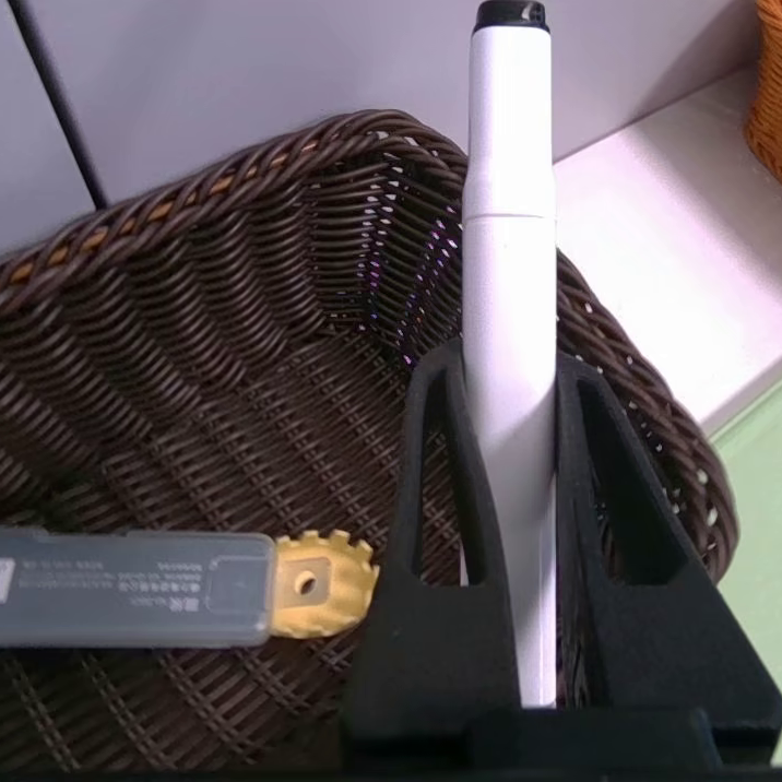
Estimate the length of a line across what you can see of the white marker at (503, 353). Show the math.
Actual size: about 2.0 cm
Edge pixels: (463, 353), (555, 353)
Apparent size = 555 - 463 = 92 px
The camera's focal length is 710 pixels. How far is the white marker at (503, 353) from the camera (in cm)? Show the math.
Distance = focal length * actual size / apparent size = 710 * 2.0 / 92 = 15.4 cm
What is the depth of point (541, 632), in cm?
16.0
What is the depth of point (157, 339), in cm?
25.5
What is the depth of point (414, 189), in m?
0.26
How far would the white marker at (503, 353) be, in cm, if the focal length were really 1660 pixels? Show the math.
Distance = focal length * actual size / apparent size = 1660 * 2.0 / 92 = 36.1 cm
